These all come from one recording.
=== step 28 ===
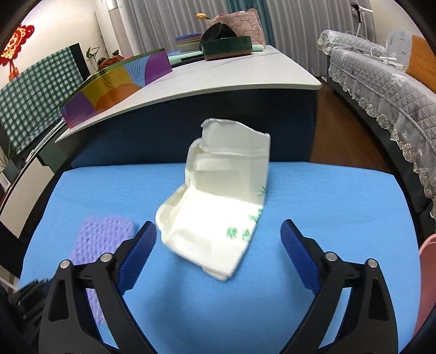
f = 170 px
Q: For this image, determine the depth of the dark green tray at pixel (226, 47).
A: 33.6 centimetres
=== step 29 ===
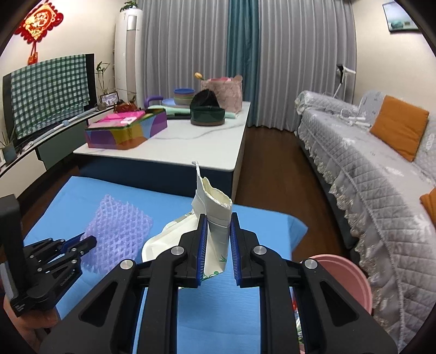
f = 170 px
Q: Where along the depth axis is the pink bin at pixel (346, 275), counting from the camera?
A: 26.8 centimetres
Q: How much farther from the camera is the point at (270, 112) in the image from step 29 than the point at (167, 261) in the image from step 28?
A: 180.7 centimetres
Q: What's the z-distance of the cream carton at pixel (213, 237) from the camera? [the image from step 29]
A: 12.3 centimetres
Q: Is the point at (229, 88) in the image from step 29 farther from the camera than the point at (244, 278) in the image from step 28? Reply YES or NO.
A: YES
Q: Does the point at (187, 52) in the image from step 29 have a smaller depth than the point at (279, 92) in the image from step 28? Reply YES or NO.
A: NO
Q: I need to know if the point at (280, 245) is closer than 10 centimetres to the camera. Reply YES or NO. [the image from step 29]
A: NO
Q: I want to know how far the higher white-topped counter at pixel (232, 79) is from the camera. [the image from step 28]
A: 15.8 centimetres
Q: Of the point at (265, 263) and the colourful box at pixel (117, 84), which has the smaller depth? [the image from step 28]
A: the point at (265, 263)
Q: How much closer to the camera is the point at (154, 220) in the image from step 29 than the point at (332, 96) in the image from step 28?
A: 65.4 centimetres
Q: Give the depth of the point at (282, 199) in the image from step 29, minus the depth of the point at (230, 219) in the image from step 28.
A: 76.0 centimetres
